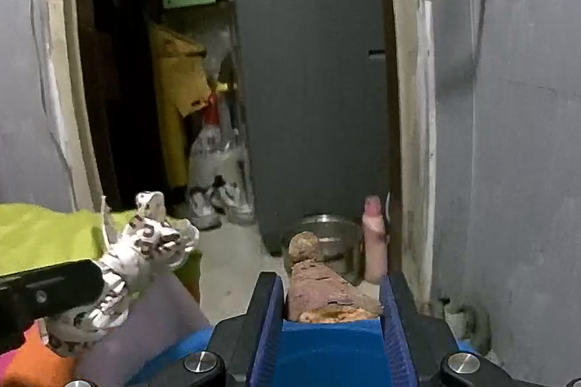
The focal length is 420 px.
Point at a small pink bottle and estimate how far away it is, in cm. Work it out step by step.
Position in the image: (371, 230)
Edges: (373, 196), (376, 283)
Size in pixels = √((376 - 373)² + (283 - 196)²) = 87 px
Physical size ≈ 24.0 cm
Distance = focal length × physical size / size in pixels = 420 × 24.0 / 87 = 115.9 cm
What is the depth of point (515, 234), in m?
0.70
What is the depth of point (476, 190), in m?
0.85
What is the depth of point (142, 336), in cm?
27.0
